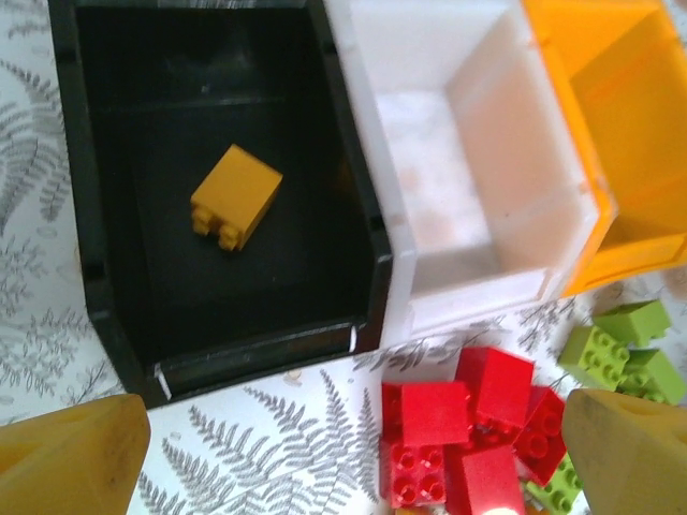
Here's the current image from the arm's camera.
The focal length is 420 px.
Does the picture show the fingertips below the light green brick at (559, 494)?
No.

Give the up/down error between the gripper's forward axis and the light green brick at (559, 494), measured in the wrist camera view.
In the gripper frame, the light green brick at (559, 494)'s up/down displacement from the approach line is 16.6 centimeters down.

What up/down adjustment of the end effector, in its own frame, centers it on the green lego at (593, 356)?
In gripper coordinates, the vertical correction needed to align with the green lego at (593, 356) is 10.1 centimeters down.

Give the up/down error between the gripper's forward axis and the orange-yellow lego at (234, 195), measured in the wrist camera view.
In the gripper frame, the orange-yellow lego at (234, 195)'s up/down displacement from the approach line is 0.7 centimeters up.

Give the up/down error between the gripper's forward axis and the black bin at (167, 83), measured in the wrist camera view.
In the gripper frame, the black bin's up/down displacement from the approach line is 5.9 centimeters up.

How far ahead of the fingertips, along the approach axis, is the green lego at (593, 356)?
Along the gripper's pointing direction, the green lego at (593, 356) lies ahead of the fingertips by 14.2 centimeters.

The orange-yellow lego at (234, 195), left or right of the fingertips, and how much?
The arm's lateral step to align the jaws with the orange-yellow lego at (234, 195) is 6.0 centimeters to the left.

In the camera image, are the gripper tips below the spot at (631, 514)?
No.

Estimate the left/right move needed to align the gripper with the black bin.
The left-right offset of the black bin with respect to the end effector is 10.1 centimeters to the left.

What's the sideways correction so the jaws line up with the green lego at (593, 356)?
Compared with the fingertips, the green lego at (593, 356) sits off to the side by 15.5 centimeters to the right.

